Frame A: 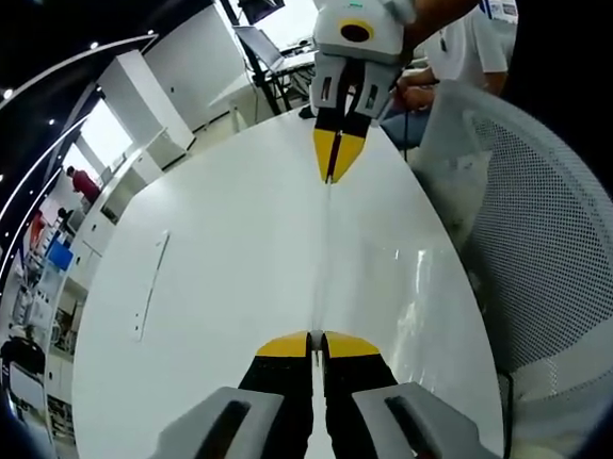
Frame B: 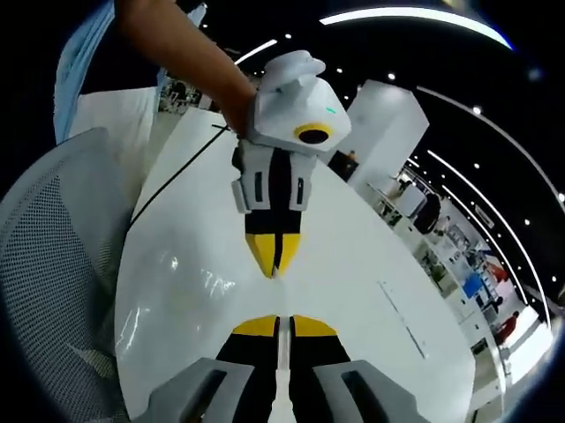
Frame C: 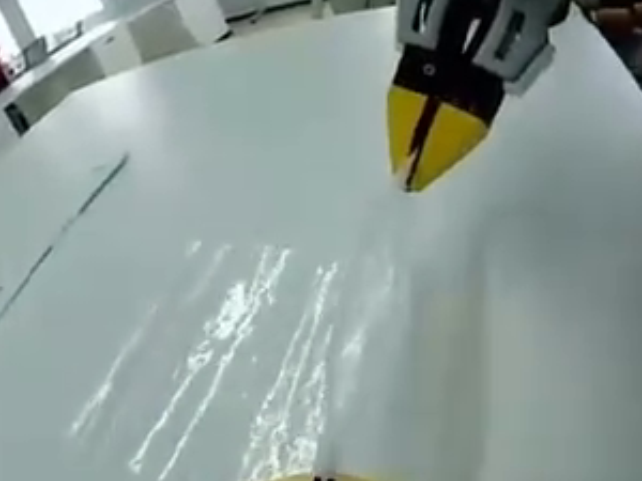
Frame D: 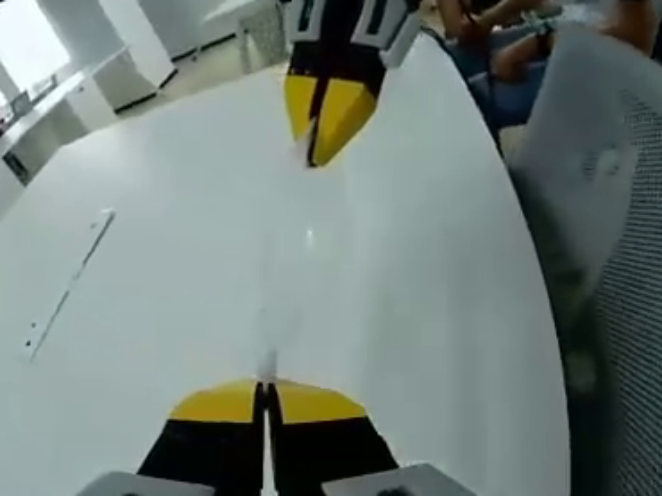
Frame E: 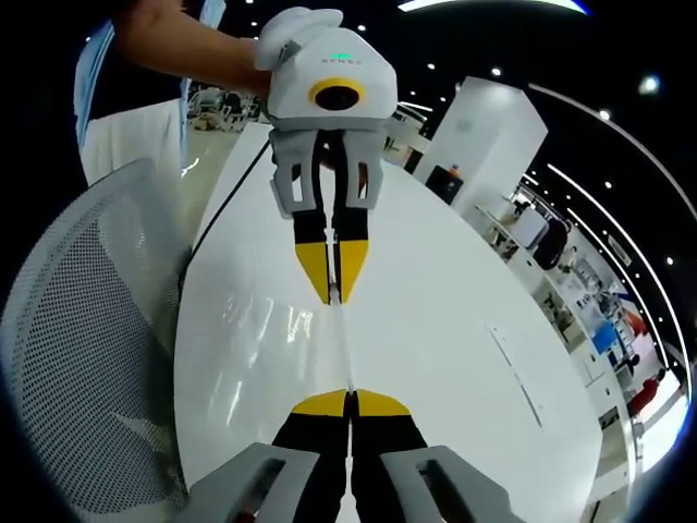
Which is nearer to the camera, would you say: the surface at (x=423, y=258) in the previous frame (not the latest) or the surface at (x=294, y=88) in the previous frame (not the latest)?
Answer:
surface at (x=294, y=88) in the previous frame (not the latest)
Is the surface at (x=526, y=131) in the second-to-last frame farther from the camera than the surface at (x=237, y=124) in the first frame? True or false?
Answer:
false
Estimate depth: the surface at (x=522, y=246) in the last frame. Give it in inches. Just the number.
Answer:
73.5
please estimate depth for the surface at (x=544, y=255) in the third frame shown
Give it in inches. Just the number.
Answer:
9.5
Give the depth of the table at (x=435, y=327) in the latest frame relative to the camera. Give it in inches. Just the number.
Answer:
15.2
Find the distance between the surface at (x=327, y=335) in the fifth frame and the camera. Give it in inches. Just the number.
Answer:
11.4
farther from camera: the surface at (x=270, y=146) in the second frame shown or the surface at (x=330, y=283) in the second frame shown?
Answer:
surface at (x=330, y=283) in the second frame shown
